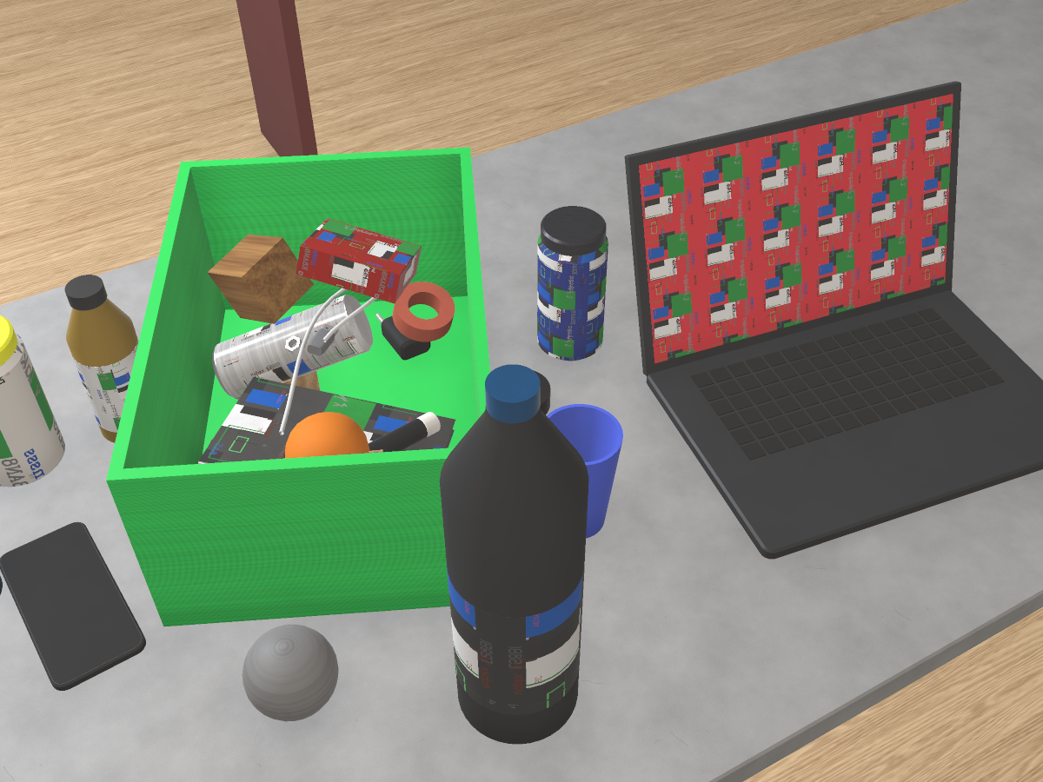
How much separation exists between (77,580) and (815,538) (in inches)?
23.05

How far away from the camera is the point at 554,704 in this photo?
78.8cm

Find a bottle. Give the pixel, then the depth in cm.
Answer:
[515,563], 66.3 cm

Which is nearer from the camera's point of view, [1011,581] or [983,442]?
[1011,581]

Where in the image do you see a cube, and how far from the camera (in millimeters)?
[260,278], 990 millimeters

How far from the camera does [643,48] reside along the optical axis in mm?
2890

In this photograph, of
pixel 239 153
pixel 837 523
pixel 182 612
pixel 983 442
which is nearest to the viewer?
pixel 182 612

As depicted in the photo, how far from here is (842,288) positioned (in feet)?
3.601

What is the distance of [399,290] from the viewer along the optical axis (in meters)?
0.951

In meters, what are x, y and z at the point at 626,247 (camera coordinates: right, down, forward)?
(0.111, -0.152, 1.217)

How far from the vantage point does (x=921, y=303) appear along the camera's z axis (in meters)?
1.130

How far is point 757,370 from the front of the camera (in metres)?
1.062

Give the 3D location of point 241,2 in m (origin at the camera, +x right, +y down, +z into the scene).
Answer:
(-0.576, -0.799, 2.364)

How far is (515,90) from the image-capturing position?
2.746m

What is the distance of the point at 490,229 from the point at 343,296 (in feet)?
0.934

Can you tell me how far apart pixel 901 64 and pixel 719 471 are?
0.780 metres

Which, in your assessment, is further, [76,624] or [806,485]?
[806,485]

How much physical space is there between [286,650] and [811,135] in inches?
24.66

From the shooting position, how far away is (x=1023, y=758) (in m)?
1.516
